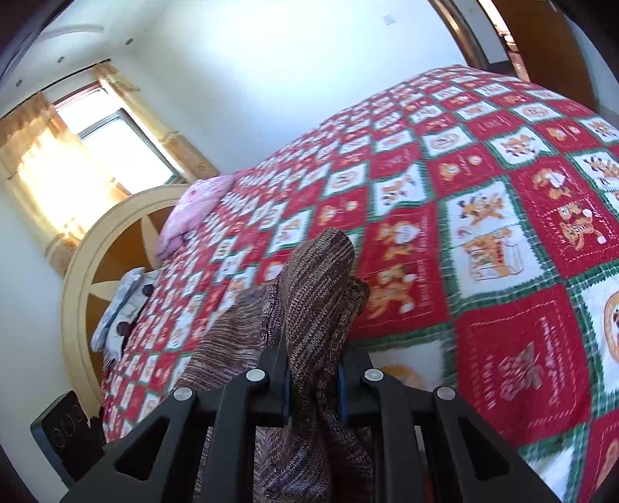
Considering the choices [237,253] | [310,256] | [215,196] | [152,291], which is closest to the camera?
[310,256]

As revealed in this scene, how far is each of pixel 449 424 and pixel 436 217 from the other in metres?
0.23

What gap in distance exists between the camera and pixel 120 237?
46.57 inches

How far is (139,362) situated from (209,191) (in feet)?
3.62

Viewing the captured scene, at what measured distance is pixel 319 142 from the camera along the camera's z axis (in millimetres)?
810

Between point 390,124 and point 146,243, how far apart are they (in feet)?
5.03

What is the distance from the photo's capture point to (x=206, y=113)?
1930mm

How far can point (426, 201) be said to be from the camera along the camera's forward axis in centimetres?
26.6

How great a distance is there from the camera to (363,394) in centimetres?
6.8

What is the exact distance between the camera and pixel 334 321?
0.333ft

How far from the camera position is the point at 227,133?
2063mm

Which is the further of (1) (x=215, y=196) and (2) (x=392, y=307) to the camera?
(1) (x=215, y=196)

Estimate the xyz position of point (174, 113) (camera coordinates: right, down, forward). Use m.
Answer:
(-1.368, -1.440, 1.855)

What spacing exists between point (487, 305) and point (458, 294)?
2.8cm

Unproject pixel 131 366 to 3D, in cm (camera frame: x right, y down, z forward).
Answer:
(-51.9, 32.4, 48.9)

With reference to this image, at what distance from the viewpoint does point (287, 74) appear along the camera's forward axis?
1.63 meters

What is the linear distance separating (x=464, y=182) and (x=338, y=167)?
0.30 meters

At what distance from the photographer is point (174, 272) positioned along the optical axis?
0.85 metres

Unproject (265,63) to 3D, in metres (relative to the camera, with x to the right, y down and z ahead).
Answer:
(-0.381, -1.641, 1.575)

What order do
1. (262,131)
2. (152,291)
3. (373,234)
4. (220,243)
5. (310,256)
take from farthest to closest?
(262,131) → (152,291) → (220,243) → (373,234) → (310,256)

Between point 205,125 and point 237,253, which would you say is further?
point 205,125

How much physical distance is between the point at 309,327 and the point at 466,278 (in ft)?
0.49

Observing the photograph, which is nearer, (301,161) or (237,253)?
(237,253)
